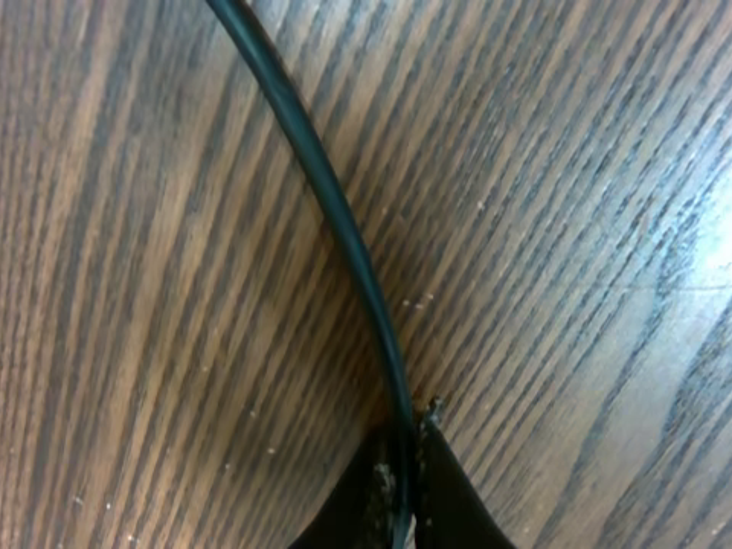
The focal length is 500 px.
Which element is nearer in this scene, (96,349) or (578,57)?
(578,57)

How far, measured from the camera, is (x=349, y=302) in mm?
84

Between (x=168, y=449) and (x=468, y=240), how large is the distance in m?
0.07

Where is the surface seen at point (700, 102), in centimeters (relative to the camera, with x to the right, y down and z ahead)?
(4.7, -2.4, 6.6)

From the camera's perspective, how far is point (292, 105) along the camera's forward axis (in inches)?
2.86

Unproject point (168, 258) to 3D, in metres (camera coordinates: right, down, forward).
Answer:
(-0.032, -0.003, 0.085)

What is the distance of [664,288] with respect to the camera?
7.6 centimetres

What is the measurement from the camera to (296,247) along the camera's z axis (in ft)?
0.27

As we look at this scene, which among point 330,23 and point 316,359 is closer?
point 330,23

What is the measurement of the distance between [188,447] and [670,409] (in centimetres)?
9.1

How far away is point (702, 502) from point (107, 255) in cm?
11.9

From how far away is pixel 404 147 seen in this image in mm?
73

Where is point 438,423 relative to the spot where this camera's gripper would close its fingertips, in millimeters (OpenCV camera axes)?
(6, -6, -4)

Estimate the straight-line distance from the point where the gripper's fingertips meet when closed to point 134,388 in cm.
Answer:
5.2

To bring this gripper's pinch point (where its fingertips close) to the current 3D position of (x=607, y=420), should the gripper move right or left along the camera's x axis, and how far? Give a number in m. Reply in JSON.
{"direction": "right", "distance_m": 0.036}

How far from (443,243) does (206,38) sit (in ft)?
0.15

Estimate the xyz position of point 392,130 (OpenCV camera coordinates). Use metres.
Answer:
(0.004, -0.021, 0.073)

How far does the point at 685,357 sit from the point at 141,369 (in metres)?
0.10

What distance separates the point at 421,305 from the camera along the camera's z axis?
83 millimetres

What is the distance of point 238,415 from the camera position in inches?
3.75

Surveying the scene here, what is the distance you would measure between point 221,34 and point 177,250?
0.03 m

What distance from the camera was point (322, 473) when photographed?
99 mm

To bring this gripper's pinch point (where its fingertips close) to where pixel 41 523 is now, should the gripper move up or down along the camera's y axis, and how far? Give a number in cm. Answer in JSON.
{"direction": "down", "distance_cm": 2.0}

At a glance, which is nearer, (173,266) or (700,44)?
(700,44)

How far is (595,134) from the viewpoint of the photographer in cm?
6.9
